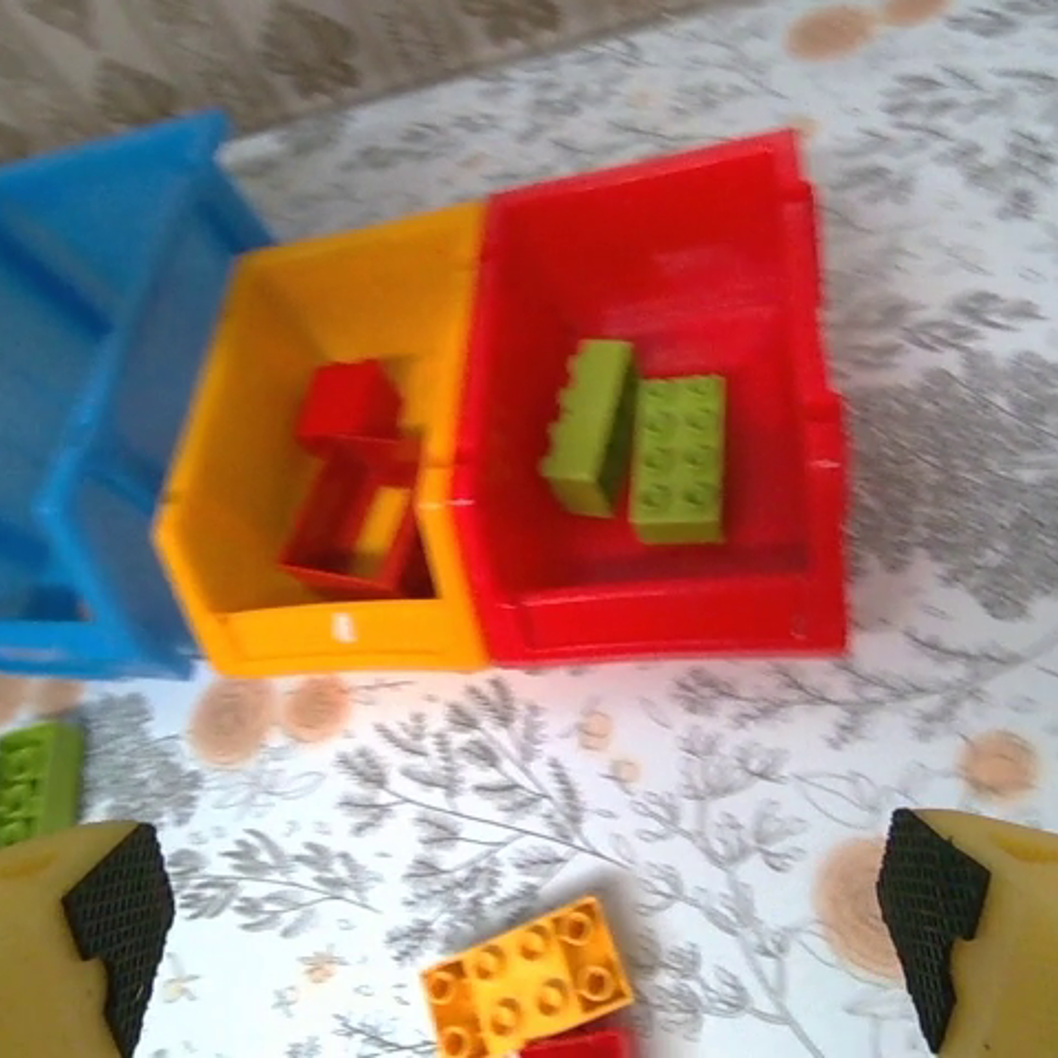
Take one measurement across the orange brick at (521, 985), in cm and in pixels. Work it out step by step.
Real size ≈ 6.4 cm
Endpoints: (433, 1022), (616, 947)
Apparent size = √((616 - 433)² + (1022 - 947)²) = 198 px
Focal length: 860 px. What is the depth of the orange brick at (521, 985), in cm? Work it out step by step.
Distance from the camera = focal length × real size / apparent size = 860 × 6.4 / 198 = 27.8 cm
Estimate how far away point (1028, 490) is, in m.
0.295
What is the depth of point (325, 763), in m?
0.344
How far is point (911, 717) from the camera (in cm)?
27.7
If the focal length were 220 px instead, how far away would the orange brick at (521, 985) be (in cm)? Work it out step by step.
Distance from the camera = focal length × real size / apparent size = 220 × 6.4 / 198 = 7.1 cm
